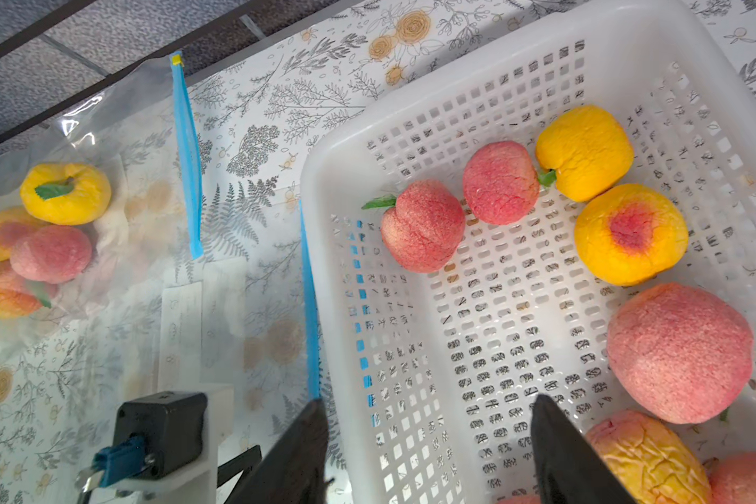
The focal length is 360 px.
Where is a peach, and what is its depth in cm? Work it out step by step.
Position in the image: (681, 339)
Edges: (641, 405), (716, 296)
Apparent span = sqrt((716 - 641)^2 + (405 - 296)^2) = 132 px
Physical span: about 7.3 cm
Depth = focal length * physical span / apparent span = 360 * 7.3 / 132 = 19.9 cm
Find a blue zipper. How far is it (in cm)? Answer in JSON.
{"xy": [181, 97], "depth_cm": 43.1}
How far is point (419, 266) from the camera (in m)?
0.28
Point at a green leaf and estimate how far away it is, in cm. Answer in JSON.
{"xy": [383, 202], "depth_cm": 29.2}
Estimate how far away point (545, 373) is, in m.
0.28
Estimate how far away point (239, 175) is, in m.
0.42
